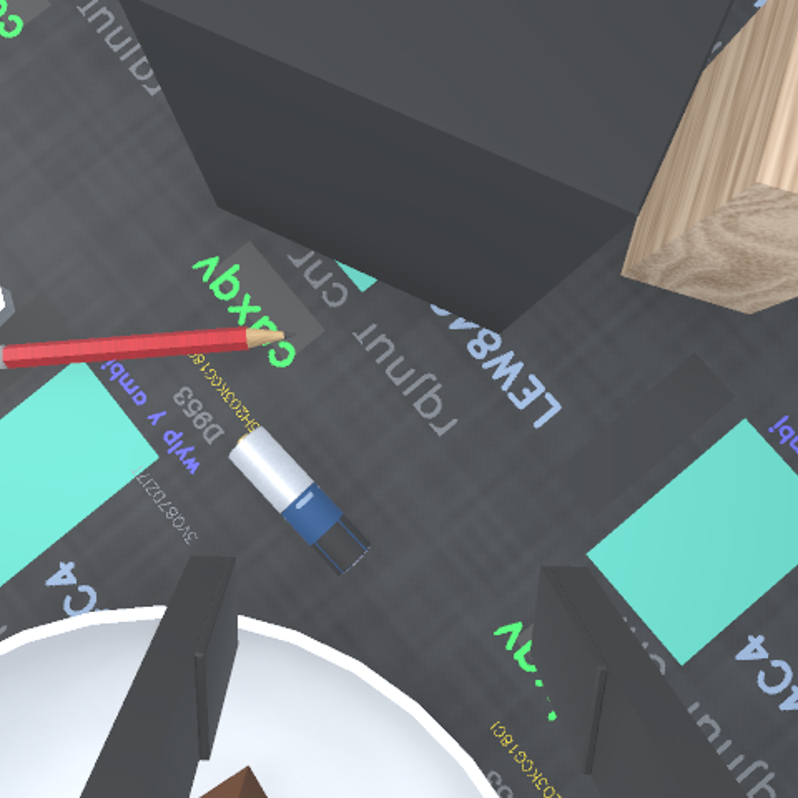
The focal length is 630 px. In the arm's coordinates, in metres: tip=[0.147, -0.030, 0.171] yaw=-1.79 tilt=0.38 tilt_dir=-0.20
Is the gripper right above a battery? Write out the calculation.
Battery: at (300, 501)
Going straight down, the gripper lands at: (369, 556)
Error right in the image ≈ -0.022 m
Error up in the image ≈ 0.018 m
Image right, in the arm's axes = (cos(yaw), sin(yaw)) = (cos(-1.79), sin(-1.79)) = (-0.217, -0.976)
Image up, in the arm's axes = (-sin(yaw), cos(yaw)) = (0.976, -0.217)
Move = error right · image right + error up · image up = -0.022 · (-0.217, -0.976) + 0.018 · (0.976, -0.217) = (0.022, 0.018) m
New position = tip + move = (0.147, -0.030) + (0.022, 0.018) = (0.169, -0.012) m
Distance to move = √(0.022² + 0.018²) = 0.028 m
Lined up (within 0.02 m)? 0.028 ≥ 0.02, so no
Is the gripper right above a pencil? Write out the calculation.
Pencil: at (123, 348)
Going straight down, the gripper lands at: (369, 556)
Error right in the image ≈ -0.081 m
Error up in the image ≈ 0.064 m
Image right, in the arm's axes = (cos(yaw), sin(yaw)) = (cos(-1.79), sin(-1.79)) = (-0.217, -0.976)
Image up, in the arm's axes = (-sin(yaw), cos(yaw)) = (0.976, -0.217)
Move = error right · image right + error up · image up = -0.081 · (-0.217, -0.976) + 0.064 · (0.976, -0.217) = (0.080, 0.065) m
New position = tip + move = (0.147, -0.030) + (0.080, 0.065) = (0.227, 0.035) m
Distance to move = √(0.080² + 0.065²) = 0.103 m
Lined up (within 0.02 m)? 0.103 ≥ 0.02, so no
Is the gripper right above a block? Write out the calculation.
Block: at (760, 167)
Going straight down, the gripper lands at: (369, 556)
Error right in the image ≈ 0.081 m
Error up in the image ≈ 0.096 m
Image right, in the arm's axes = (cos(yaw), sin(yaw)) = (cos(-1.79), sin(-1.79)) = (-0.217, -0.976)
Image up, in the arm's axes = (-sin(yaw), cos(yaw)) = (0.976, -0.217)
Move = error right · image right + error up · image up = 0.081 · (-0.217, -0.976) + 0.096 · (0.976, -0.217) = (0.076, -0.100) m
New position = tip + move = (0.147, -0.030) + (0.076, -0.100) = (0.223, -0.130) m
Distance to move = √(0.076² + (-0.100)²) = 0.126 m
Lined up (within 0.02 m)? 0.126 ≥ 0.02, so no
